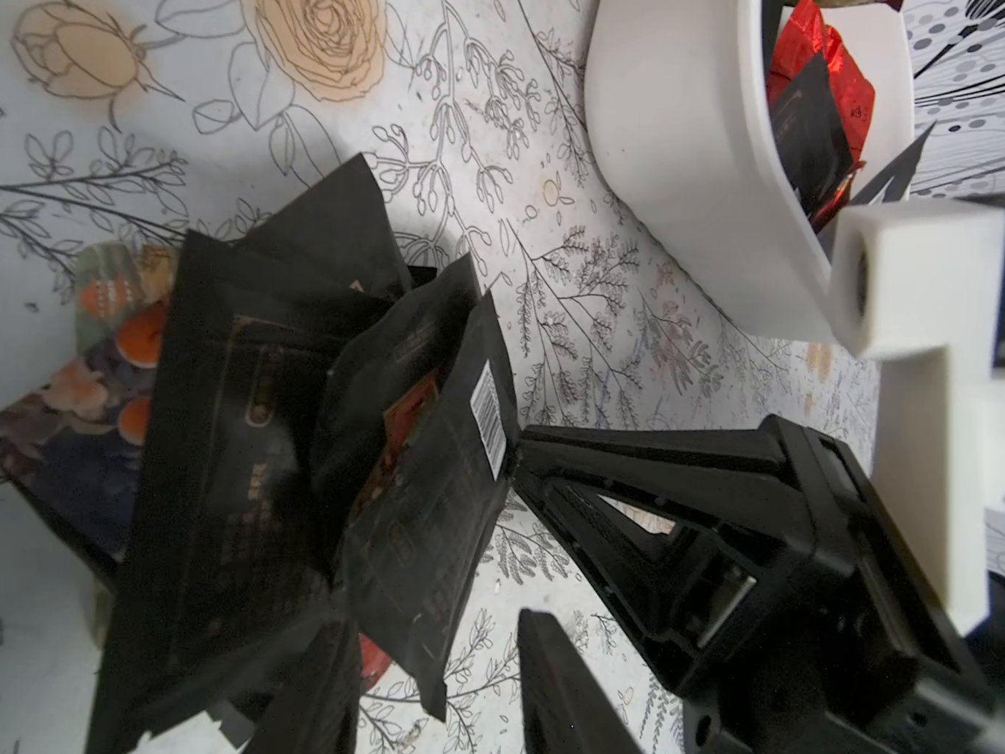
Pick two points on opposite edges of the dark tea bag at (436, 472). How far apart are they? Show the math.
Actual size: about 8.7 cm
Edges: (387, 653), (486, 295)
Size in pixels = sqrt((486 - 387)^2 + (653 - 295)^2) = 371 px
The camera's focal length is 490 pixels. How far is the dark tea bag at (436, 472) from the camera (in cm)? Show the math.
Distance = focal length * actual size / size in pixels = 490 * 8.7 / 371 = 11.5 cm
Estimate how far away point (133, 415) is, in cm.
8.3
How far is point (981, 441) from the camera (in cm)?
10.5
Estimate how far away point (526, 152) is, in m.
0.17
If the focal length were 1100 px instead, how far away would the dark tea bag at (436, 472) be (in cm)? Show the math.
Distance = focal length * actual size / size in pixels = 1100 * 8.7 / 371 = 25.8 cm
